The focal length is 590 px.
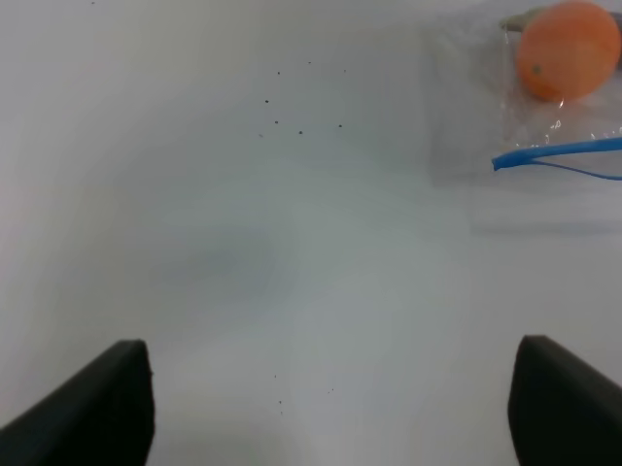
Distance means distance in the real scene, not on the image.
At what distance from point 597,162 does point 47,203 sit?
447mm

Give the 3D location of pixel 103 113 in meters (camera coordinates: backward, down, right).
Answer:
(-0.541, -0.106, -0.188)

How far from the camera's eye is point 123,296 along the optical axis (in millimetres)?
432

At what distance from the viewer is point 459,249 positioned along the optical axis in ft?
1.432

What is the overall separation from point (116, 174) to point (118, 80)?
0.113m

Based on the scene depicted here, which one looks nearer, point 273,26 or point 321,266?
point 321,266

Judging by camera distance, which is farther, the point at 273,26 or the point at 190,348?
the point at 273,26

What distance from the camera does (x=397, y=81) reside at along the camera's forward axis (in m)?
0.544

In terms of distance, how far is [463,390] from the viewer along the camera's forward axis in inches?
14.82

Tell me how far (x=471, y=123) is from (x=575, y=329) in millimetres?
199

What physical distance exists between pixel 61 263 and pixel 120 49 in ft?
0.784

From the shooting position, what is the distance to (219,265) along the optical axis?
443 millimetres

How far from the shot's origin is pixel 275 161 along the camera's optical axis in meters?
0.500

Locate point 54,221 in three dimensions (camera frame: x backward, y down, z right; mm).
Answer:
(-478, -6, -204)

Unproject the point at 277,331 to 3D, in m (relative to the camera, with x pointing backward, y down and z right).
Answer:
(-0.407, 0.070, -0.022)

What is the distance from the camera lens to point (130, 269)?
446mm

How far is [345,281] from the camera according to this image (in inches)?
16.82

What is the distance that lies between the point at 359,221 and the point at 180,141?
0.178 metres

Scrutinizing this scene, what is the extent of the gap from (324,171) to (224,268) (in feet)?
0.393

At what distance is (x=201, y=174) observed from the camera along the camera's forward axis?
49.6 cm

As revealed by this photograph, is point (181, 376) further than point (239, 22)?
No
